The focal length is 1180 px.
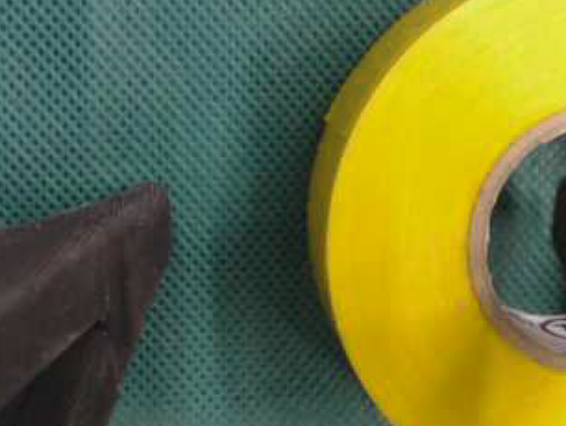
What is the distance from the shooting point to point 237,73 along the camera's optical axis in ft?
0.536

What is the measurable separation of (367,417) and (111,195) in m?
0.050

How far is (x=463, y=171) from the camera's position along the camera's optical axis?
151 millimetres

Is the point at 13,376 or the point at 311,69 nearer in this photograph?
the point at 13,376

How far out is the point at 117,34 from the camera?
0.524 ft

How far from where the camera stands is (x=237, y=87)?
16.4 centimetres

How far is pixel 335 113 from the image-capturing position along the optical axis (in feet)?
0.528

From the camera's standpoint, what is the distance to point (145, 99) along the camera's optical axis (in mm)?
162

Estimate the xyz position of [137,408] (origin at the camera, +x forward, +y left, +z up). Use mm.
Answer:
(171, 21, -28)

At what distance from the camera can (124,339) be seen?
15.8 cm

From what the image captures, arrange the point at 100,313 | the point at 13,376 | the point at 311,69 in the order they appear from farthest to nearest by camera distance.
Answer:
the point at 311,69, the point at 100,313, the point at 13,376

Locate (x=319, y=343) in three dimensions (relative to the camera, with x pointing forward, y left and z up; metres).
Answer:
(0.173, -0.005, -0.019)

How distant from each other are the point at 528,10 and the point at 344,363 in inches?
2.30

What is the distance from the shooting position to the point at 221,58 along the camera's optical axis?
16.3 cm

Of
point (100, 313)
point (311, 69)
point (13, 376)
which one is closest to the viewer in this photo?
point (13, 376)

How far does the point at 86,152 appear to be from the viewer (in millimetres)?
162

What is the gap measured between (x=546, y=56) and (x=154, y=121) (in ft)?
0.176

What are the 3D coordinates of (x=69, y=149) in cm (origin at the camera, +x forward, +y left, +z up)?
(16.2, 2.9, 0.9)

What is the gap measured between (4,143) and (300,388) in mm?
55

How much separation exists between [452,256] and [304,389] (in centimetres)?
3.5

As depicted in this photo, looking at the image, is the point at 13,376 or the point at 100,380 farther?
the point at 100,380
